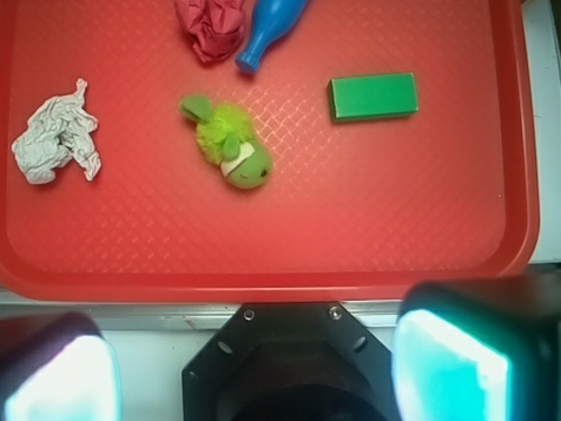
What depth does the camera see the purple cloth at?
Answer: I'd need a view that shows the purple cloth, and this one doesn't.
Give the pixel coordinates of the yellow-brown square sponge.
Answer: I don't see the yellow-brown square sponge anywhere in the frame.
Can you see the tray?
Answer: yes
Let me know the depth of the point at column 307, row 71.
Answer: Its depth is about 29.1 cm.
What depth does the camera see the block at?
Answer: That's 28.2 cm.
